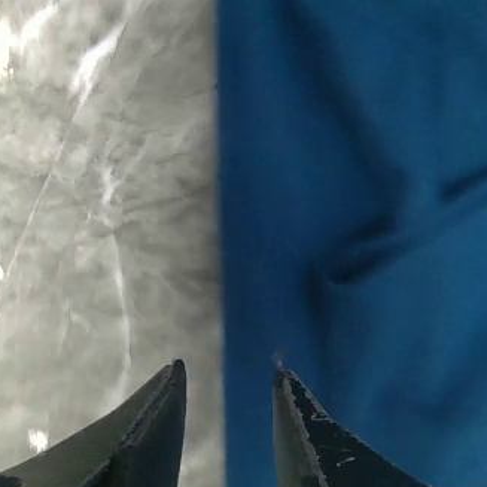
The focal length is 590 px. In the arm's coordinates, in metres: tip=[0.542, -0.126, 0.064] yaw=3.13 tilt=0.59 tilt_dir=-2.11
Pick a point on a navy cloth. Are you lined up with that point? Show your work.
Navy cloth: pixel (466, 133)
Spot straight below the gripper: (187, 314)
Gap right in the picture ≈ 0.088 m
Gap up in the picture ≈ 0.057 m
Picture right, in the arm's axes = (cos(yaw), sin(yaw)) = (cos(3.13), sin(3.13)) = (-1.000, 0.012)
Picture up, in the arm's axes = (-sin(yaw), cos(yaw)) = (-0.012, -1.000)
Move = gap right × picture right + gap up × picture up = 0.088 × (-1.000, 0.012) + 0.057 × (-0.012, -1.000) = (-0.089, -0.056) m
Target = tip + move = (0.542, -0.126) + (-0.089, -0.056) = (0.453, -0.182) m
Distance to move = √((-0.089)² + (-0.056)²) = 0.105 m
Lined up (within 0.02 m)? 0.105 ≥ 0.02, so no
